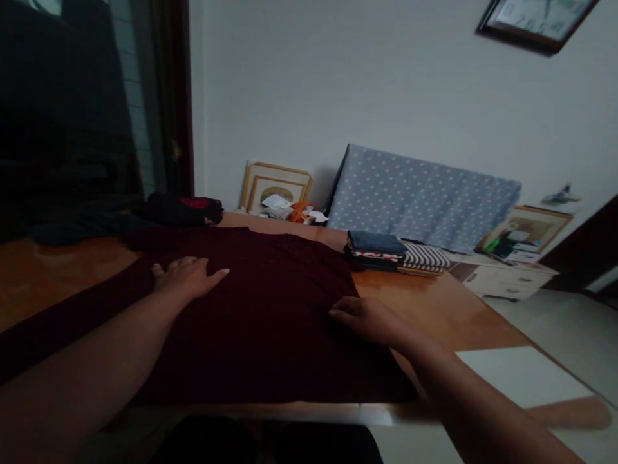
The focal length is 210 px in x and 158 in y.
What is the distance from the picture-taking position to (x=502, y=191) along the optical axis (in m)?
1.393

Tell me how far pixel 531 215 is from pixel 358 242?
2256mm

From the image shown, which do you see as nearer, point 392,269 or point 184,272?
point 184,272

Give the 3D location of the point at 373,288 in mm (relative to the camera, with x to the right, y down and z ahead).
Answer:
(176, 203, 546)

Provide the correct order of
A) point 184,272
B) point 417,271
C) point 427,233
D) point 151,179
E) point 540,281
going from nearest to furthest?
point 184,272 → point 417,271 → point 151,179 → point 427,233 → point 540,281

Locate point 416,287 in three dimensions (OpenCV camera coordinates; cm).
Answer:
(32.1, 21.8, 59.5)

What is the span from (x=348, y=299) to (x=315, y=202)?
130.3 centimetres

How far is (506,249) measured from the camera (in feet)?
6.539

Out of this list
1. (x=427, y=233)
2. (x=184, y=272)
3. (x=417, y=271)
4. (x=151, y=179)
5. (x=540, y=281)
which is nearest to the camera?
(x=184, y=272)

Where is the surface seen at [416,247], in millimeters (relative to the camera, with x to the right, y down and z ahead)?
(351, 67, 658)

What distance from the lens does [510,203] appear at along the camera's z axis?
1.483 meters

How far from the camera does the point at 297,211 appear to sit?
4.772 feet

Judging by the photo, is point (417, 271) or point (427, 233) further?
point (427, 233)

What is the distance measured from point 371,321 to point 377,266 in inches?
13.90

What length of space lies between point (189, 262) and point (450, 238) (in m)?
1.862

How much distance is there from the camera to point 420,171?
1.363m

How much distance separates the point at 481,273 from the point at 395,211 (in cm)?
104.1

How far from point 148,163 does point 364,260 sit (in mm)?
1466

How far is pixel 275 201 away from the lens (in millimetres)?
1549

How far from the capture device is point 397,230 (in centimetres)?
159.1

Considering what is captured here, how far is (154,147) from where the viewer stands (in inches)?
48.31

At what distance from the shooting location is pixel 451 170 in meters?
1.339
